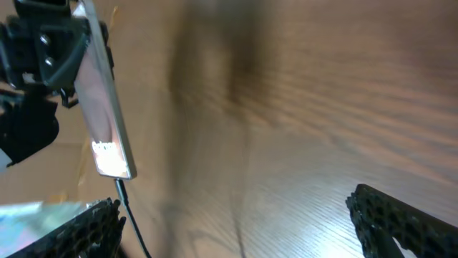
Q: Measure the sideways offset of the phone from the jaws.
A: 11.9 centimetres left
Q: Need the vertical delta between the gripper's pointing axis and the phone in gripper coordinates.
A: 2.2 centimetres up
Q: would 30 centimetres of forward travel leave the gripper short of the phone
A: no
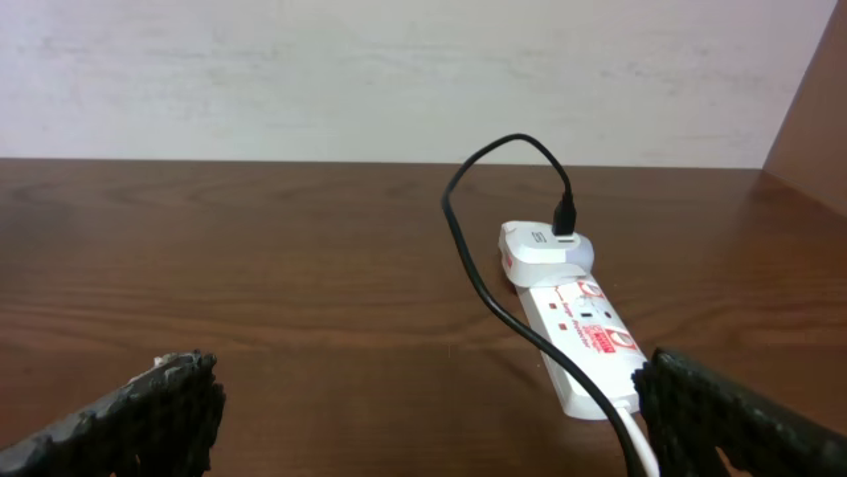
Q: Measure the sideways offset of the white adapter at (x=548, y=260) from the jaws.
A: 9.8 centimetres right
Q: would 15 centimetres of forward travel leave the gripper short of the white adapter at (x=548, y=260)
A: yes
